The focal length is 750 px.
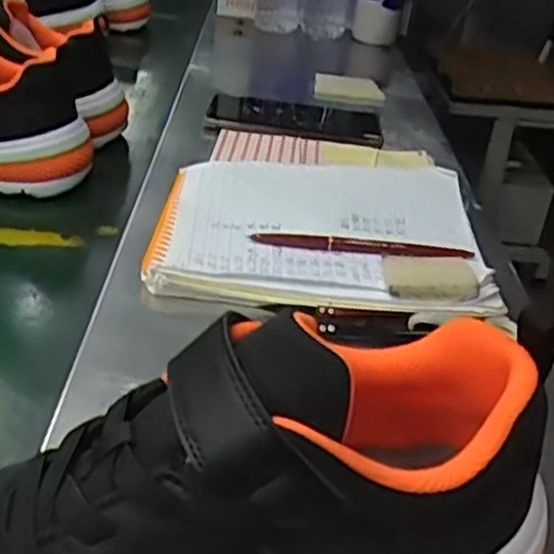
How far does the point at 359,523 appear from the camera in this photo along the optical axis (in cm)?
20.6

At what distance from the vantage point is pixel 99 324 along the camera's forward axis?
1.358 feet

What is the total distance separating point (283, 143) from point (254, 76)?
0.355 m

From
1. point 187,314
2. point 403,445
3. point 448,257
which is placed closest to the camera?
point 403,445

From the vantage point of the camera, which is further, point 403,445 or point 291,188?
point 291,188

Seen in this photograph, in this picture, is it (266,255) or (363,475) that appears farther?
(266,255)

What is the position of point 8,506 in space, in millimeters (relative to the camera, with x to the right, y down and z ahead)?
(-79, 67, 224)

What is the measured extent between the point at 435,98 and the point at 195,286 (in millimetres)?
1520

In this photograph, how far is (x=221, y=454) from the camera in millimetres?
194

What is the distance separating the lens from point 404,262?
0.462 metres

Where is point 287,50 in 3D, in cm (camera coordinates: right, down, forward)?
(1.5, -30.8, 99.6)

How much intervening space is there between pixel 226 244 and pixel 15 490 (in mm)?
256

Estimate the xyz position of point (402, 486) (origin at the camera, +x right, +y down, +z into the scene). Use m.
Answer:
(0.035, 0.058, 0.211)

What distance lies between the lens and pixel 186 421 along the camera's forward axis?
20.3 centimetres

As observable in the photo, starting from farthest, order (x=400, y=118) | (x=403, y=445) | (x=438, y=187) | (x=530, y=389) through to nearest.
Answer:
1. (x=400, y=118)
2. (x=438, y=187)
3. (x=403, y=445)
4. (x=530, y=389)

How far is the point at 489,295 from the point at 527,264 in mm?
1683

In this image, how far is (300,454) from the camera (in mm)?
194

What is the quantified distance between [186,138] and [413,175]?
210mm

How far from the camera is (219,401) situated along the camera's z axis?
200mm

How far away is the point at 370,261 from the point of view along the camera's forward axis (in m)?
0.465

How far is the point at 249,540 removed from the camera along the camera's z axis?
20.1 centimetres

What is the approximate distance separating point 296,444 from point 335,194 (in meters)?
0.340

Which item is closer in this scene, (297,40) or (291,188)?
(291,188)
